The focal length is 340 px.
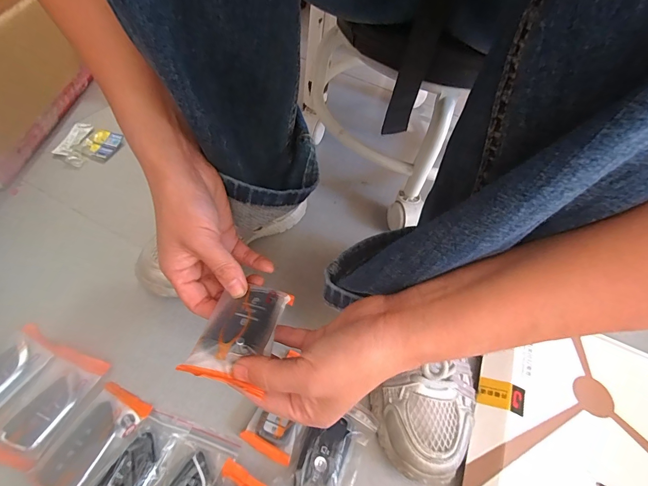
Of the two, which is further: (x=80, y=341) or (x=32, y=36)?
(x=32, y=36)

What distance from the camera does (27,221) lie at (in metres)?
0.436

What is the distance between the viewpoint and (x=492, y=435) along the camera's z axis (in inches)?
13.28

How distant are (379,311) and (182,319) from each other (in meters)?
0.266

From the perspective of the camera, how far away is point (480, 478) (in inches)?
12.18

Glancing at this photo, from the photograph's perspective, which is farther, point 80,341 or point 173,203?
point 80,341

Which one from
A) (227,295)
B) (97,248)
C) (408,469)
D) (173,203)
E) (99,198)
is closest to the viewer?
(173,203)

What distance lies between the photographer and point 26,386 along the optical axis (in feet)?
0.992

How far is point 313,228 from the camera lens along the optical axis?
0.499 meters

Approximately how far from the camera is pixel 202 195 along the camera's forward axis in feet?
0.776

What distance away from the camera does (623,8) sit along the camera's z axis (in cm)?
12.0

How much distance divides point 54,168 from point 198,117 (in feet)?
1.387

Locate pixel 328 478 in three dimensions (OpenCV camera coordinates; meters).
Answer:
(0.004, 0.211, 0.294)

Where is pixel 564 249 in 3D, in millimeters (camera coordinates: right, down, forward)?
(125, 4, 185)

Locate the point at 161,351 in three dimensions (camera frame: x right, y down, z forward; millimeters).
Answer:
(-178, 119, 353)

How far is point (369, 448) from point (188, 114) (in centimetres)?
33.1

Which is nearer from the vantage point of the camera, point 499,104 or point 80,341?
point 499,104

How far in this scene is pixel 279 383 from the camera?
18.8cm

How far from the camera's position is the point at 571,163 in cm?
13.6

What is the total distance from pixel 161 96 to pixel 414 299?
8.61 inches

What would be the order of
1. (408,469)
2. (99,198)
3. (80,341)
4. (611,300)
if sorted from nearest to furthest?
(611,300), (408,469), (80,341), (99,198)

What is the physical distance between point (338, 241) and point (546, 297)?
334 mm

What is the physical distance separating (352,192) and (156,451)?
42.3cm
